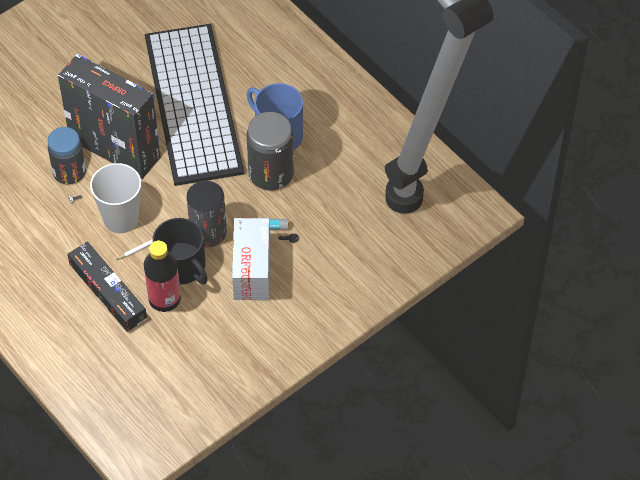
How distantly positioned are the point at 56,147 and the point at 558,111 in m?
0.894

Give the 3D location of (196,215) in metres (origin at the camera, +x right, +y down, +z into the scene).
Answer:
(-0.216, -0.043, 3.295)

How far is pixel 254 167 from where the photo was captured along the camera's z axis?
3.399 m

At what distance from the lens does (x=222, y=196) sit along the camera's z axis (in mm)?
3293

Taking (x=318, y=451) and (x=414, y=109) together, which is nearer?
(x=414, y=109)

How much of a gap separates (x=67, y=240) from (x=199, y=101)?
1.240 feet

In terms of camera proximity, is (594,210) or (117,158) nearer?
(117,158)

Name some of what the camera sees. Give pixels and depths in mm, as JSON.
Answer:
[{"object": "mug", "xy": [184, 248], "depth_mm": 3372}, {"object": "cup", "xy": [117, 196], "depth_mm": 3406}]

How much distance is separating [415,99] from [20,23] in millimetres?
782

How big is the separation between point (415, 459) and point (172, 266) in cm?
112.3

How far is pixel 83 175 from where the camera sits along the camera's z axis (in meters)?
3.452

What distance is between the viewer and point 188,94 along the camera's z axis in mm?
3546

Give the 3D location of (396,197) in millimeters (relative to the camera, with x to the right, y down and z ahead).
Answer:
(138, -77, 3396)

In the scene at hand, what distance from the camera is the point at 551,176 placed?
132.66 inches

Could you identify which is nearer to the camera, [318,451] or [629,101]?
[318,451]

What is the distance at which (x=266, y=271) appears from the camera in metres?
3.263

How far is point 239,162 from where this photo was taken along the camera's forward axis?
11.365ft

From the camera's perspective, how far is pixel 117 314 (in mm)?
3268
